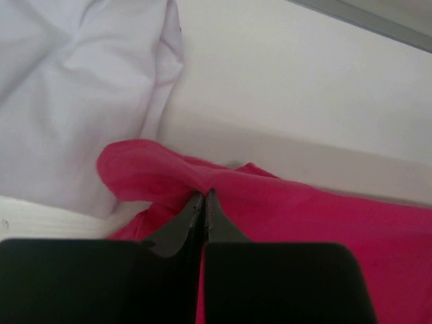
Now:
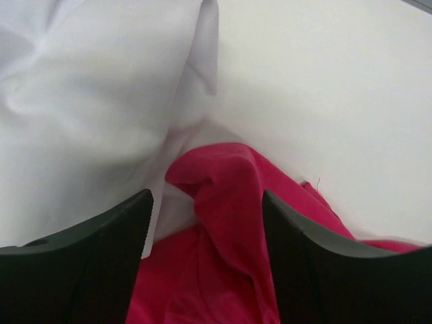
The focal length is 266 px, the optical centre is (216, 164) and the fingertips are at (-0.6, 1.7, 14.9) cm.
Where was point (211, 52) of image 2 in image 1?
[175, 32]
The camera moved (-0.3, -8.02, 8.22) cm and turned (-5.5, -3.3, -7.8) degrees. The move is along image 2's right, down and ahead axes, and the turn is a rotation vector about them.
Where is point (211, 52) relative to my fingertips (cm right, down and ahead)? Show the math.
In image 1: (175, 32)
Lens distortion: small
Corrected for the turn = (175, 32) rotated by (5.5, 3.3, 7.8) degrees = (210, -4)
Shift in y = -4 - 52 = -56 px
Pixels from centre = -4 - 164 = -168 px
Depth = (focal length · move down - pixels from centre · move ahead) / shift = (266 · (-8.02) - (-168) · 8.22) / (-56) = (-2133.32 - (-1380.96)) / (-56) = -752.36 / (-56) = 13.4 cm
Right of the camera = (x - centre x) · depth / focal length = (211 - 216) · 13.4 / 266 = -0.3 cm
Down from the camera = (y - centre y) · depth / focal length = (52 - 164) · 13.4 / 266 = -5.6 cm
From the fingertips = (right, down, depth) - fingertips = (-0.3, -5.6, 13.4) - (-0.6, 1.7, 14.9) = (0.3, -7.3, -1.5) cm
Between the fingers? no
